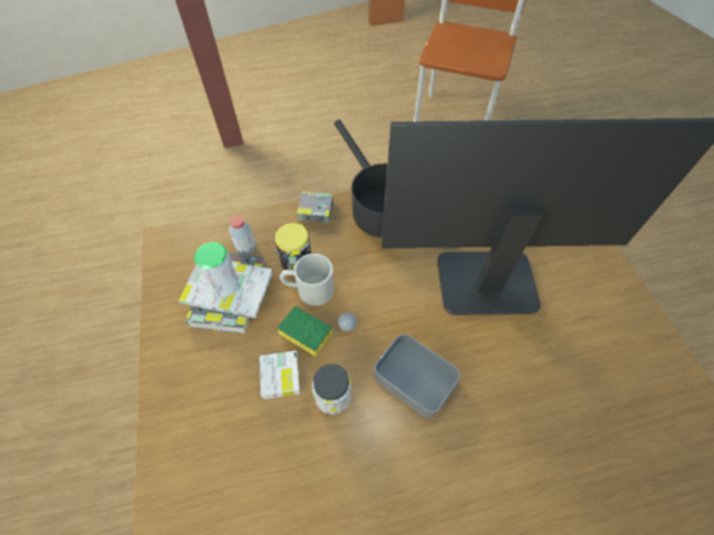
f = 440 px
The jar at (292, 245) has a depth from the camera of thirty-eight inches.
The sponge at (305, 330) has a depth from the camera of thirty-seven inches.
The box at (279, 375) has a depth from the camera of thirty-five inches.
